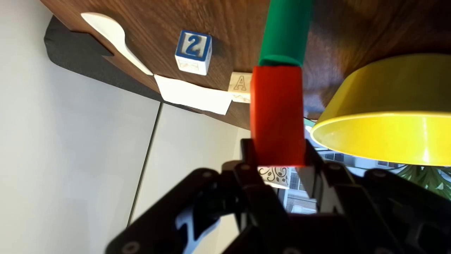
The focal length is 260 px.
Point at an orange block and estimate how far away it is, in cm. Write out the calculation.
Pixel: (276, 82)
Edges: (275, 66), (278, 165)
Apparent size = sqrt((278 - 275)**2 + (165 - 66)**2) = 99 px
Actual size ~ 5.9 cm
Distance from the camera = focal length * actual size / apparent size = 260 * 5.9 / 99 = 15.5 cm
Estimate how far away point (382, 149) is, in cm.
31.6
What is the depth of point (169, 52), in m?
0.31
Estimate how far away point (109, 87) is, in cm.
154.7
